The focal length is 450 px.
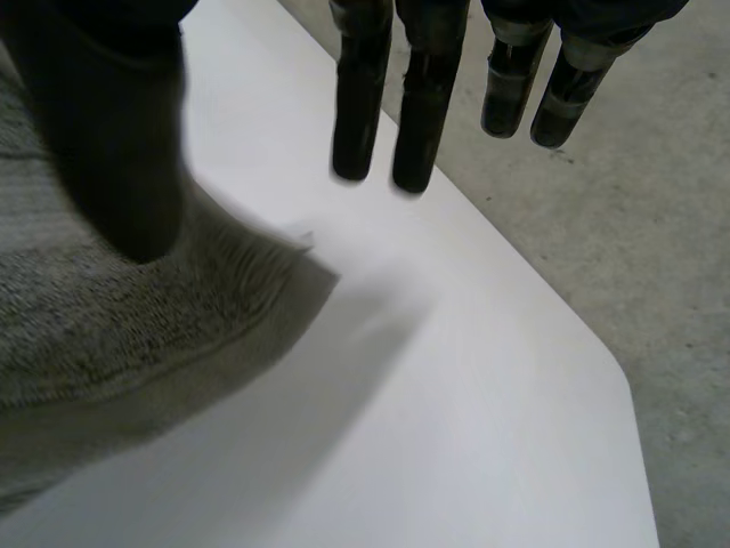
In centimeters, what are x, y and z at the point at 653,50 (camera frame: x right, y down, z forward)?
(28.6, -21.5, 43.5)

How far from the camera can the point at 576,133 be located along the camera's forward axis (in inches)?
19.01

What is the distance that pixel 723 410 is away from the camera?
49.7 cm

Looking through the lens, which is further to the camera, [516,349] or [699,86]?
[699,86]

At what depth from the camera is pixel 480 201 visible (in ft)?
1.796

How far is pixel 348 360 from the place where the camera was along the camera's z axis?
0.201 metres

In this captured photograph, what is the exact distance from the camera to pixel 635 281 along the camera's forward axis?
49.8 centimetres

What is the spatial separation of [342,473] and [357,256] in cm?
13.7

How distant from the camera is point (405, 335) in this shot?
0.810 feet

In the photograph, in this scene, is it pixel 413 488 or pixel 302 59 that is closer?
pixel 413 488

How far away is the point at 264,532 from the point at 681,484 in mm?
611

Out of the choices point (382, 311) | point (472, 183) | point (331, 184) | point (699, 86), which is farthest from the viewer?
point (472, 183)

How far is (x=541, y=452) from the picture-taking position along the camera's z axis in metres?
0.265

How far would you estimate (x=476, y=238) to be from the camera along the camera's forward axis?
46.5 centimetres

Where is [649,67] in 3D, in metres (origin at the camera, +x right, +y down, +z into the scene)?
(0.285, -0.200, 0.440)

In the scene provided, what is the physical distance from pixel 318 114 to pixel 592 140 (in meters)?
0.296

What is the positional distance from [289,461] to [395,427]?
5.9 cm

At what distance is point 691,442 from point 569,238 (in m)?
0.279

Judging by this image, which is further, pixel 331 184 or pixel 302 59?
pixel 302 59

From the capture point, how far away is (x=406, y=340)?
0.802 feet

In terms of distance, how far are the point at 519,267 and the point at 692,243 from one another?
0.577 feet

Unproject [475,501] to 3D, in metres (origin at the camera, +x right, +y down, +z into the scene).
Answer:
(0.050, 0.102, 0.198)

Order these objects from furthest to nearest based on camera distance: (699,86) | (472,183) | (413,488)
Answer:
1. (472,183)
2. (699,86)
3. (413,488)
